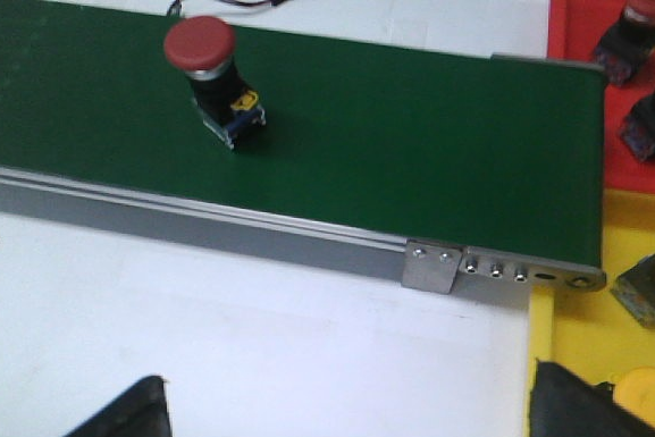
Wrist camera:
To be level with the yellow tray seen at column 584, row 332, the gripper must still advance 23.2 cm.
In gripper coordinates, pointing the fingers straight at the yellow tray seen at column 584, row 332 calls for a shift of 15.2 cm right and 10.3 cm down.
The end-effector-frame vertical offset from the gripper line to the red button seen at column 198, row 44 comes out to 7.3 cm up.
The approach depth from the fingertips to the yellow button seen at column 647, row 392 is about 14.1 cm.
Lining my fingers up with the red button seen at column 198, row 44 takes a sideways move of 8.4 cm left.
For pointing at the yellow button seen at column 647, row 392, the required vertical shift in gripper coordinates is down.
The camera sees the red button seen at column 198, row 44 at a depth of 30.2 cm.
